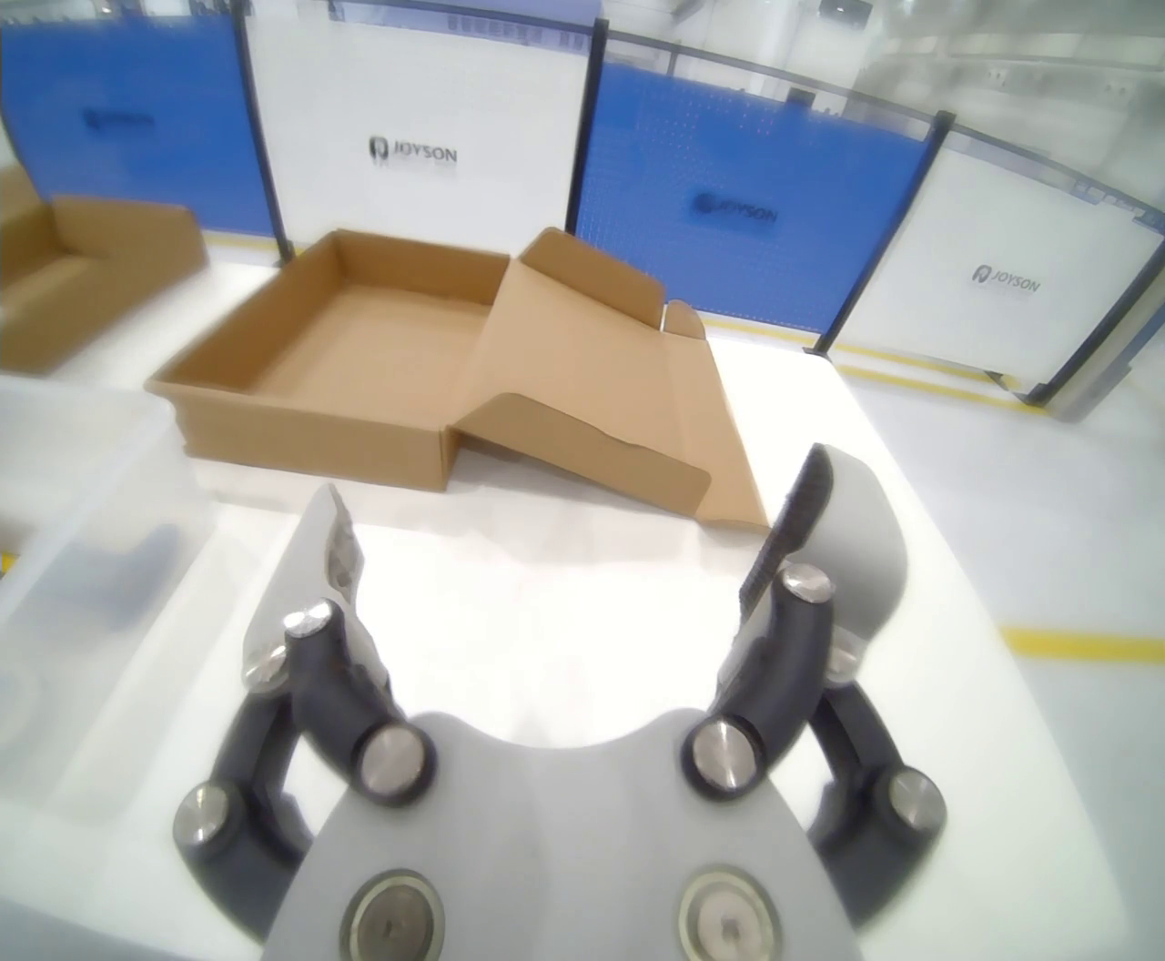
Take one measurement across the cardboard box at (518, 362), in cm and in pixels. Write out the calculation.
True size ≈ 49.2 cm
Endpoints: (218, 327), (721, 387)
Size in pixels = √((721 - 218)² + (387 - 327)²) = 507 px
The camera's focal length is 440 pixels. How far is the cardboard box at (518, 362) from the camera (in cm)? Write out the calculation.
Distance from the camera = focal length × true size / size in pixels = 440 × 49.2 / 507 = 42.7 cm
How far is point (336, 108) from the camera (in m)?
1.870
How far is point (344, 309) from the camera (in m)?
0.503
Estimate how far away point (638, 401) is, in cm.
41.7
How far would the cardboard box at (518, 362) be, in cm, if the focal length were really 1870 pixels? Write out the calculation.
Distance from the camera = focal length × true size / size in pixels = 1870 × 49.2 / 507 = 181.5 cm
